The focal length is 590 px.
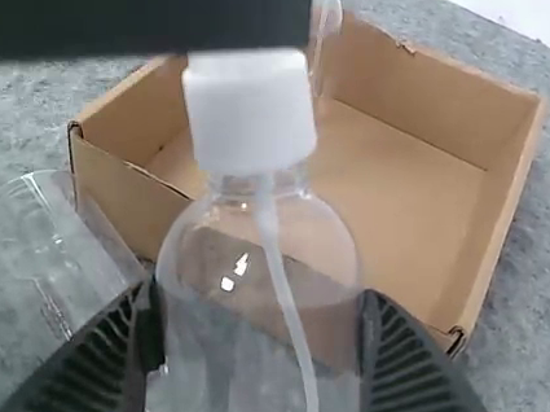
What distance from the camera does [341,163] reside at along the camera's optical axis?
1.034 feet

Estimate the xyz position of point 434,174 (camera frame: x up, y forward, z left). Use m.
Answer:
(0.017, 0.317, -0.085)

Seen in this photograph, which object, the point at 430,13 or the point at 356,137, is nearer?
the point at 356,137

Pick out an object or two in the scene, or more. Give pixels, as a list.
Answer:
- clear plastic bottle [253, 257]

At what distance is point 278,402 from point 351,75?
24.1cm

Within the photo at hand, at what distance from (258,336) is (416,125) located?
0.238 meters

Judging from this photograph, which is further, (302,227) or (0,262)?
(0,262)

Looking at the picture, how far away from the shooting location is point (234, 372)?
0.388 feet

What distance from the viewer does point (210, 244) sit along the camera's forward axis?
11.3 cm

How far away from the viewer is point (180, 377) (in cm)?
12.4

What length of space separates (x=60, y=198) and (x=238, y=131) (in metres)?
0.173

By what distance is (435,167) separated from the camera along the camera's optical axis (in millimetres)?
320

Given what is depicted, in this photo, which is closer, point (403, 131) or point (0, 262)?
point (0, 262)

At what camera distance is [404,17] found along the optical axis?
1.446ft

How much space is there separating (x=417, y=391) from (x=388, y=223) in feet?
0.658

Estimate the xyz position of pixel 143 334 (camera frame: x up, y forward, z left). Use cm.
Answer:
(-2.6, 11.7, 2.7)

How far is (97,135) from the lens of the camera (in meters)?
0.236

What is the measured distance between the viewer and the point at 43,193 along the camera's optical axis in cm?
24.8
